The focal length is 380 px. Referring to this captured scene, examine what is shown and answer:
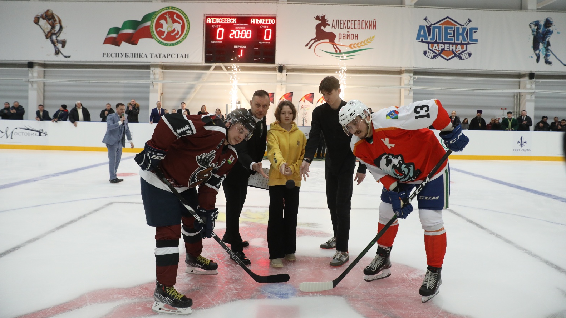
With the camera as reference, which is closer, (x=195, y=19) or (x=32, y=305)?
(x=32, y=305)

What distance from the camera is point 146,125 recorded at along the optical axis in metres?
11.1

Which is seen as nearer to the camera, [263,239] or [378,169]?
[378,169]

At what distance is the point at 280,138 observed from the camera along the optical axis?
271cm

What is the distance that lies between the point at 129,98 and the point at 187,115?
14061 millimetres

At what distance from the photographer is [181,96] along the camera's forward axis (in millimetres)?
14321

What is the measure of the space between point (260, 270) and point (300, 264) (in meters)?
0.31

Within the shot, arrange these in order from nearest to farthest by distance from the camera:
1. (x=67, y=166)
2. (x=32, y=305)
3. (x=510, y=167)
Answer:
(x=32, y=305) < (x=67, y=166) < (x=510, y=167)

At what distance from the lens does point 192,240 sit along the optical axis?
101 inches

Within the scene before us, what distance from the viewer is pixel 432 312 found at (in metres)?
2.05

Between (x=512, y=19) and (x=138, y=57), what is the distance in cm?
1292

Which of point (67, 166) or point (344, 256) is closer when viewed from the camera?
point (344, 256)

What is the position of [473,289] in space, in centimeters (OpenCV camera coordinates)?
(119, 82, 236)

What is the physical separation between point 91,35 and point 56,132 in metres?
4.17

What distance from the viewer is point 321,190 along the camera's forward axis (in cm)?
586

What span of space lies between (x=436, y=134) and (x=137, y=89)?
36.0 ft

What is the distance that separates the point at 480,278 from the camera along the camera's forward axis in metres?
2.53

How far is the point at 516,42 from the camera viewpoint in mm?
12888

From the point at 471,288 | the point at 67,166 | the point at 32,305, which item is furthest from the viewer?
the point at 67,166

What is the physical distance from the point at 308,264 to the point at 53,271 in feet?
5.63

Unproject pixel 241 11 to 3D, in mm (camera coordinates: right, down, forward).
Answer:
(-1401, -4947, 12605)

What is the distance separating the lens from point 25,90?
1474cm

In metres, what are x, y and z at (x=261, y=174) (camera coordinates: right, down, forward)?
(-0.16, 0.12, 2.74)
